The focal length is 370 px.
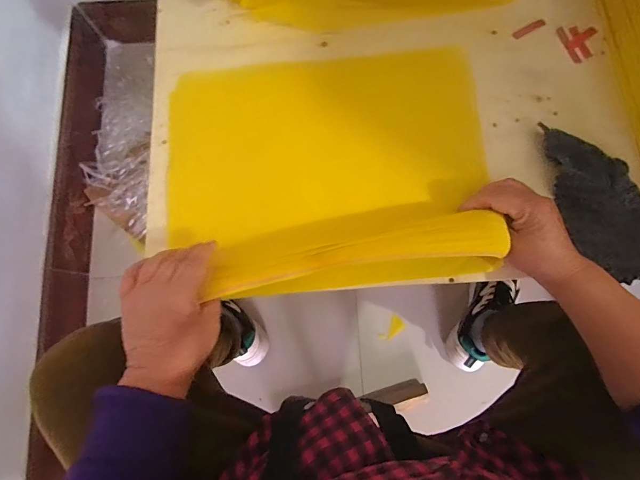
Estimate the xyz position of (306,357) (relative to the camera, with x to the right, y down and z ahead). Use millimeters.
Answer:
(-27, 255, 798)

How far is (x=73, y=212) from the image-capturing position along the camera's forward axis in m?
0.816

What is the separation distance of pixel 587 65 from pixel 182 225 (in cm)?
52.9

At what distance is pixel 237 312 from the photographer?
0.717 metres

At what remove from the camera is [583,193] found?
385 mm

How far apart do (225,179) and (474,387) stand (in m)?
0.645

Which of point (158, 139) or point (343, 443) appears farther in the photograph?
point (158, 139)

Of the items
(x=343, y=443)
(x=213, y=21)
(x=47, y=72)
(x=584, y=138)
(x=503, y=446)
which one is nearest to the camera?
(x=343, y=443)

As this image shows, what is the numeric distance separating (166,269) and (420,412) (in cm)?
62.0

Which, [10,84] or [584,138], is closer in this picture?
[584,138]

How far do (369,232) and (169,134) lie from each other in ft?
0.886

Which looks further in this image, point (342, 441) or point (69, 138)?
point (69, 138)

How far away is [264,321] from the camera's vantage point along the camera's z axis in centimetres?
80.8

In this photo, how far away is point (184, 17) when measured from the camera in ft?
1.606

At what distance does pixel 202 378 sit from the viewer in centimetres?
43.6

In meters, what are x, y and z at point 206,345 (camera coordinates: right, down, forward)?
(-0.103, 0.097, 0.340)

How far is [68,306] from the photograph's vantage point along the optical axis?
0.781m

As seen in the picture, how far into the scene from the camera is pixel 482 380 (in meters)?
0.736

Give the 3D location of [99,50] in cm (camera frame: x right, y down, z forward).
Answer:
(-54.3, -46.8, 93.2)

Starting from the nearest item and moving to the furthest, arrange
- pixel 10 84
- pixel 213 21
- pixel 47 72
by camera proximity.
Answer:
1. pixel 213 21
2. pixel 10 84
3. pixel 47 72

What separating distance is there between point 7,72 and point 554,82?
90.6 centimetres

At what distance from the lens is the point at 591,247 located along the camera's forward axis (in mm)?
395

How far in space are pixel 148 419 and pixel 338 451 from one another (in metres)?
0.168
